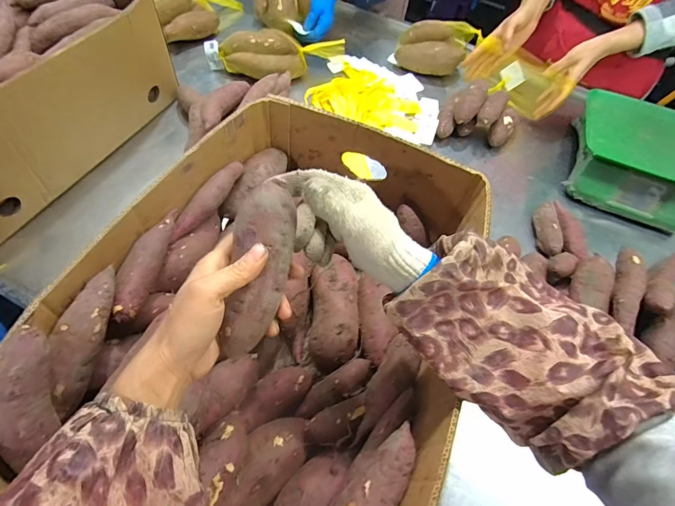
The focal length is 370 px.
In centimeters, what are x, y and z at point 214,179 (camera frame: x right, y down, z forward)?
(-16.4, -9.8, 49.5)

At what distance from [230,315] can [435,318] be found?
0.550 ft

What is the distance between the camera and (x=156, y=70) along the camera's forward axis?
0.72 m

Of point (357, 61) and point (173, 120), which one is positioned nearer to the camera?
point (173, 120)

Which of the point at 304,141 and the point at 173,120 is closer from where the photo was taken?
the point at 304,141

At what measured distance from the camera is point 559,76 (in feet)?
2.70

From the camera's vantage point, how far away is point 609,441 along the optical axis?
26.7 centimetres

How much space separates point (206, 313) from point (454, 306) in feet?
0.65

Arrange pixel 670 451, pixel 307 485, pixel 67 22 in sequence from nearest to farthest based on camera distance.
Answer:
pixel 670 451, pixel 307 485, pixel 67 22

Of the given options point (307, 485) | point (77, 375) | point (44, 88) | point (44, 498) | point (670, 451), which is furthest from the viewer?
point (44, 88)

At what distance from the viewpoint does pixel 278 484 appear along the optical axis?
40.9 centimetres

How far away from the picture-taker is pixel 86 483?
0.668 ft

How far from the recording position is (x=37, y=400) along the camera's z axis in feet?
0.97

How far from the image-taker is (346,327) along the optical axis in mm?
513

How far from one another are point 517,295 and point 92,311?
1.262 feet

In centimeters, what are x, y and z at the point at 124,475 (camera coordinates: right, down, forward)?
(-12.5, 13.0, 21.7)

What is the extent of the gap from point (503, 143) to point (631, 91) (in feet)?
1.23

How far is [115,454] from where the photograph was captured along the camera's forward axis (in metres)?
0.21

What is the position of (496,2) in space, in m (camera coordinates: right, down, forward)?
(0.854, -1.342, 2.013)

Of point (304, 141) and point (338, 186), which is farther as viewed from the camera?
point (304, 141)

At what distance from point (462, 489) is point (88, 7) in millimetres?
966

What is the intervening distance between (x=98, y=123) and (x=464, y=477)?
821 mm

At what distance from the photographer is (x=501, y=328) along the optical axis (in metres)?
0.32
